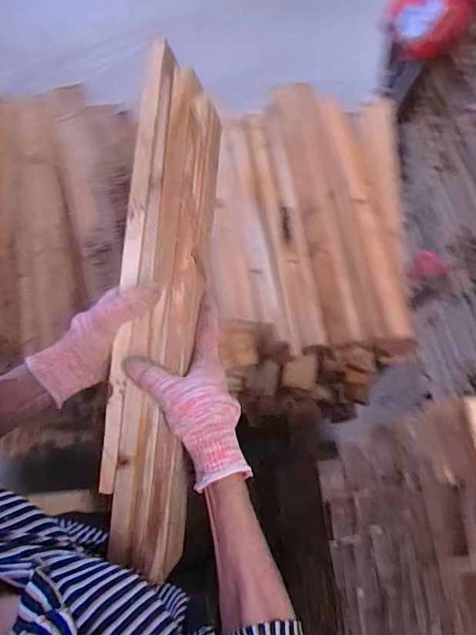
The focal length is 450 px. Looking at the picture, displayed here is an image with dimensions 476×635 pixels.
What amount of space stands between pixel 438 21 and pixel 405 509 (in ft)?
5.85

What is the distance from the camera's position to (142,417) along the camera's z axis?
0.45 metres

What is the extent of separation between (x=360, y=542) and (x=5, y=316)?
611 millimetres

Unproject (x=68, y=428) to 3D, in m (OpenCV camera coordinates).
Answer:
(-0.386, 0.253, 1.033)

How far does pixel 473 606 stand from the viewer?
0.34 m

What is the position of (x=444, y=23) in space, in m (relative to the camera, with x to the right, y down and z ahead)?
(0.732, -1.044, 1.607)

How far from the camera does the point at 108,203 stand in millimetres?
790

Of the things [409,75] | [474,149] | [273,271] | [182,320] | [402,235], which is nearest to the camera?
[182,320]

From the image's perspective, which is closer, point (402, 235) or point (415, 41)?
point (402, 235)

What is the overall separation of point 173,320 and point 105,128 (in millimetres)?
616

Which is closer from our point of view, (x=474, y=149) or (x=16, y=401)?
(x=16, y=401)

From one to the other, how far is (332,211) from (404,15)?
1357 mm

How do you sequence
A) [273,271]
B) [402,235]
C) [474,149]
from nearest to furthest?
[273,271]
[402,235]
[474,149]

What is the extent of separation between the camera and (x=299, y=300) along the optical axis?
776 mm

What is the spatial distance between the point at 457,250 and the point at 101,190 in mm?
1645

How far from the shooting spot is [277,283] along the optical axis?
0.78 metres

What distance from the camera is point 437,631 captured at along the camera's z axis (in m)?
0.39

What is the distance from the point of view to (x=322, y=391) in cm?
103.0

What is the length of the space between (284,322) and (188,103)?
376 millimetres

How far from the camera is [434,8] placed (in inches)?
63.82

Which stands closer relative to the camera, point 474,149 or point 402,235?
point 402,235

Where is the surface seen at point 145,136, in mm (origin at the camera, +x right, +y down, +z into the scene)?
(-98, -193, 480)

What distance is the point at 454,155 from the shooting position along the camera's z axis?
1792 millimetres
